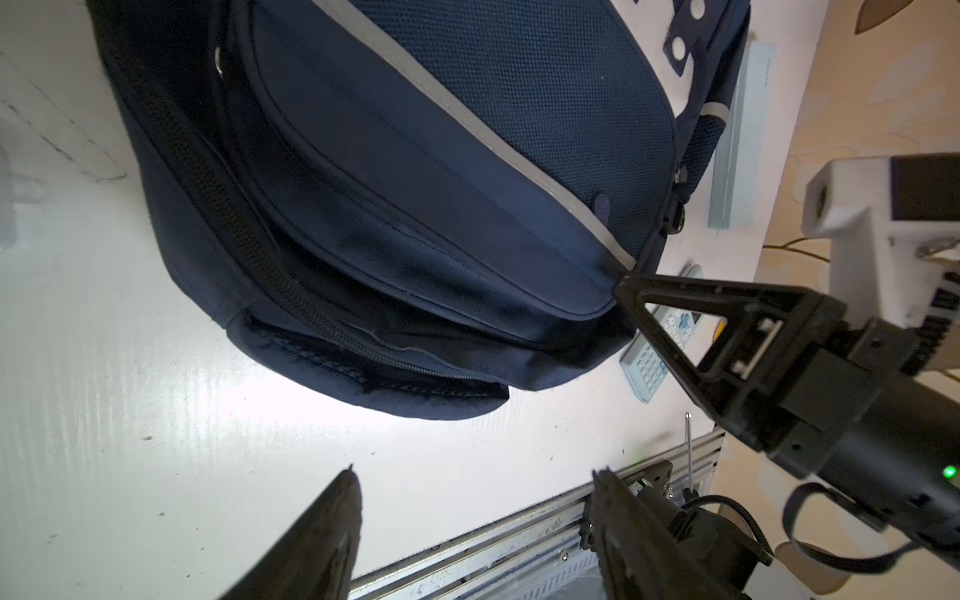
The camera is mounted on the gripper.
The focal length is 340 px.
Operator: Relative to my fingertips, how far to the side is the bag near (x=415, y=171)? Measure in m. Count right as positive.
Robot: -0.026
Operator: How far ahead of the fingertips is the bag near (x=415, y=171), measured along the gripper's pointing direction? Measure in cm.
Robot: 9.6
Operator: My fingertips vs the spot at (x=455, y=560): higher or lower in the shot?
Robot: higher
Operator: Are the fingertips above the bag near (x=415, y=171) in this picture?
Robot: no
